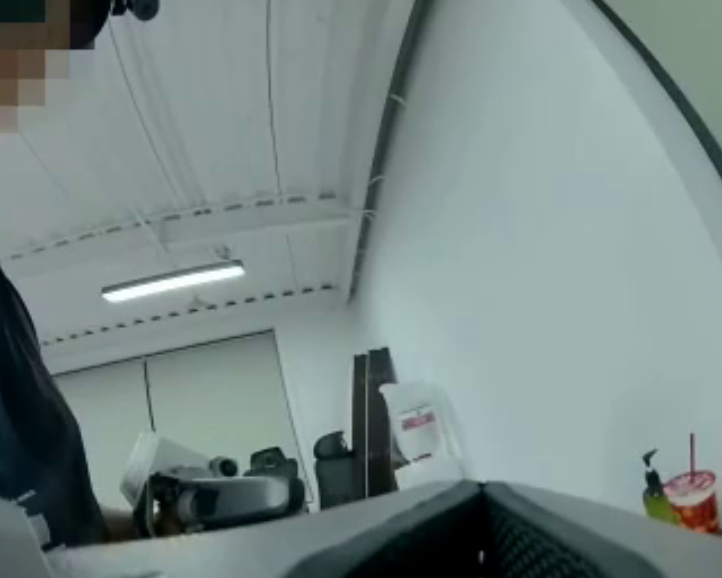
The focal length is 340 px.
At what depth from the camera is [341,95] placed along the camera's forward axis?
189.7 centimetres

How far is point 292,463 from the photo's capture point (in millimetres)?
3036

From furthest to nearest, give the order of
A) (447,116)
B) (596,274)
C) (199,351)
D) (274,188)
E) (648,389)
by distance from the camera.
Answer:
(199,351), (274,188), (447,116), (596,274), (648,389)

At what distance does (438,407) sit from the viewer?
1761mm

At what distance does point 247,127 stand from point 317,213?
2.925 ft

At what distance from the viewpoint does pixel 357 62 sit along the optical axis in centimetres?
169.8

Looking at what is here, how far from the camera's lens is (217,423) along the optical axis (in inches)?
154.07

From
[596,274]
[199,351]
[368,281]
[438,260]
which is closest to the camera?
[596,274]

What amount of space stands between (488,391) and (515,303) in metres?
0.454

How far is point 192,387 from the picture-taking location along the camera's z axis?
13.275ft

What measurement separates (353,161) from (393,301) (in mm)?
1044

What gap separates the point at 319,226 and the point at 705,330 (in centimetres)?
264.6

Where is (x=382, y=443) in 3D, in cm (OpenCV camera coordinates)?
(11.9, 121.0, 255.5)

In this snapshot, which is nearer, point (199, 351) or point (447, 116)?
point (447, 116)

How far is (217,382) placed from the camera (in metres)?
4.080

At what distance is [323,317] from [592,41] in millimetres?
4016

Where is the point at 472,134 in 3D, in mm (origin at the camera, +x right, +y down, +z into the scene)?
(360, -551, 1094)

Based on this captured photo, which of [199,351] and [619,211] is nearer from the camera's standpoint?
[619,211]

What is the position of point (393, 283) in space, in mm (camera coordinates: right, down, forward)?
(225, -41, 2414)

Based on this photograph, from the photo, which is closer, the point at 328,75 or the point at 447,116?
the point at 447,116

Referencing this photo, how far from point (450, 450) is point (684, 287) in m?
1.535

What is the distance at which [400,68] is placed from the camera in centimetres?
166.6

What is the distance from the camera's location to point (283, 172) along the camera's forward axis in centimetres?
241.5
